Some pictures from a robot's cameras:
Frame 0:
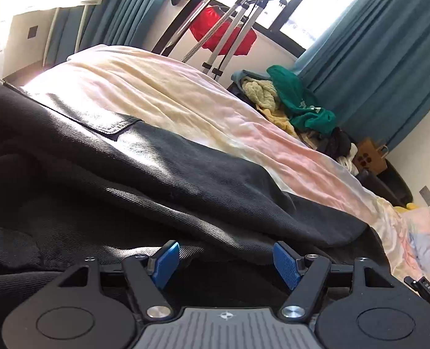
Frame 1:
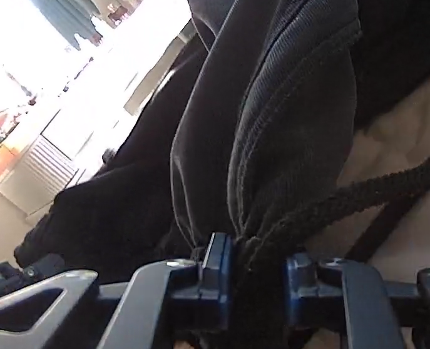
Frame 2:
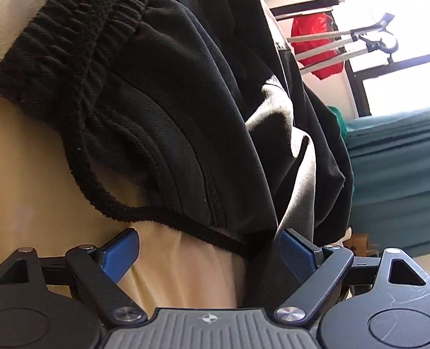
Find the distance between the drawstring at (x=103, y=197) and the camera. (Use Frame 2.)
13 cm.

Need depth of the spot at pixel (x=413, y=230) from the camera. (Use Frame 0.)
90 cm.

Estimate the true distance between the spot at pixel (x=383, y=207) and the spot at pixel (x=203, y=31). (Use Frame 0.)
129 cm.

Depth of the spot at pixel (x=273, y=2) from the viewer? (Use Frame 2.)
158 cm.

